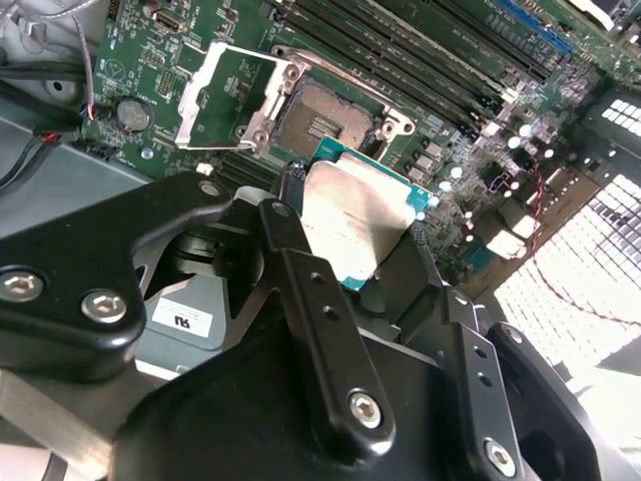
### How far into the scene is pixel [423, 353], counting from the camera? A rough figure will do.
Around 4 in.

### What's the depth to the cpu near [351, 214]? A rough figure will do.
Around 6 in.

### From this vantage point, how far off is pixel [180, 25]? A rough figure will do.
Around 9 in.

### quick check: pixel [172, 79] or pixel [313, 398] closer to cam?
Pixel [313, 398].

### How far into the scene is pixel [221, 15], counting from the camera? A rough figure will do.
Around 9 in.

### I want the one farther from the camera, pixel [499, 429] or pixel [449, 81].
Pixel [449, 81].

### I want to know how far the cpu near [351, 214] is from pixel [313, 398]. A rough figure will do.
Around 4 in.

